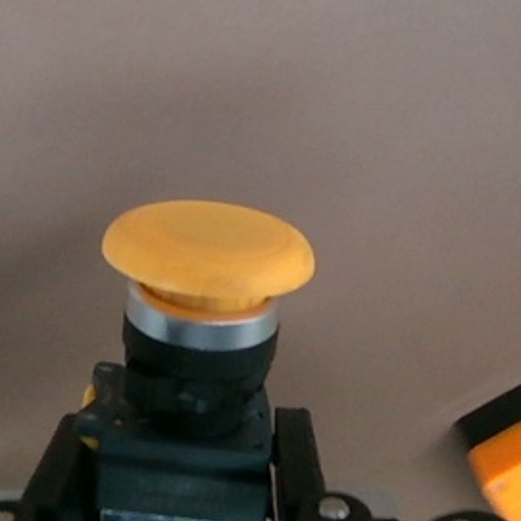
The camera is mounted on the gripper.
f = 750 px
(1) How far off is the orange-yellow cap @ (210, 256) from whoever took this picture?
Solution: around 14.0 cm
(2) What's the physical length of the orange-yellow cap @ (210, 256)?
Solution: around 4.0 cm
